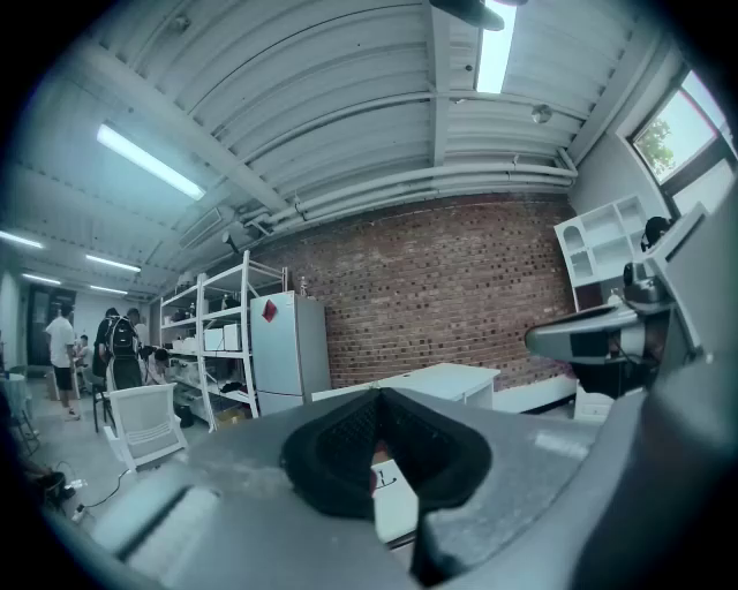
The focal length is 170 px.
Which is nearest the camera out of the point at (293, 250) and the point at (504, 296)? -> the point at (504, 296)
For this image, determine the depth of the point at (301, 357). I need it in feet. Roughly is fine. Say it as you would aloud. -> four feet
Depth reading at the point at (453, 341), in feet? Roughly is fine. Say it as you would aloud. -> five feet
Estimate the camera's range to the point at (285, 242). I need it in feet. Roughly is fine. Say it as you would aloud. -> seven feet
